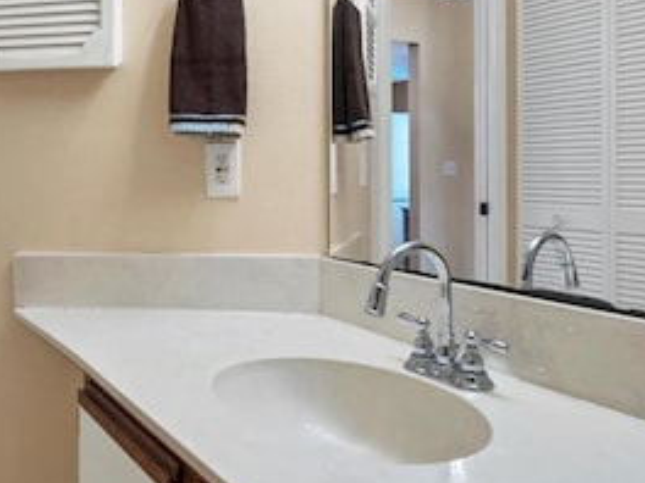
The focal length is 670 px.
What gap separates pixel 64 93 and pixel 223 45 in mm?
432

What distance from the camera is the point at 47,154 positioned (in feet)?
5.09

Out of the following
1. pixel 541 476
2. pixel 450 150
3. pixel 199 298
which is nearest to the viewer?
pixel 541 476

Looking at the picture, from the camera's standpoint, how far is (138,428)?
1051mm

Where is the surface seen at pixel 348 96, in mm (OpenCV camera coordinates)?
(52, -327, 1462)

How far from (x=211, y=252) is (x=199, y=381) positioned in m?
0.52

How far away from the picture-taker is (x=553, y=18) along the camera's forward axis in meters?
1.09

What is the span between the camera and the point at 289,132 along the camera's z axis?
152cm

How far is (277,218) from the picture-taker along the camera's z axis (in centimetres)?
155

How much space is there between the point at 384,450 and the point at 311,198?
0.60m

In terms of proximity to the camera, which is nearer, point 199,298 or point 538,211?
point 538,211

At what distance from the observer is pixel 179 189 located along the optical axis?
5.05ft

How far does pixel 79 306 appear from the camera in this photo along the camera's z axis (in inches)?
61.4

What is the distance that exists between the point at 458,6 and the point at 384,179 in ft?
1.26

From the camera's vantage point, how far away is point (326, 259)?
1.53 m

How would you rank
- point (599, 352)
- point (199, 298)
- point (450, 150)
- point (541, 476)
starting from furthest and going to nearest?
point (199, 298), point (450, 150), point (599, 352), point (541, 476)

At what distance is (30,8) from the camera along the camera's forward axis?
1.44m

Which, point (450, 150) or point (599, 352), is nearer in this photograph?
point (599, 352)

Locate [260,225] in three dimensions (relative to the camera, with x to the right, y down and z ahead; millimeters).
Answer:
(-150, -44, 1549)

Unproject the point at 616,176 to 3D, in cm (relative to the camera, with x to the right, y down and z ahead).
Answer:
(43, -10, 104)

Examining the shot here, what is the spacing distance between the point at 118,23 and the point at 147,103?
0.64ft

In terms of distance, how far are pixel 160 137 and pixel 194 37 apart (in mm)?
262

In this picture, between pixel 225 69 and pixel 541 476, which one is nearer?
pixel 541 476
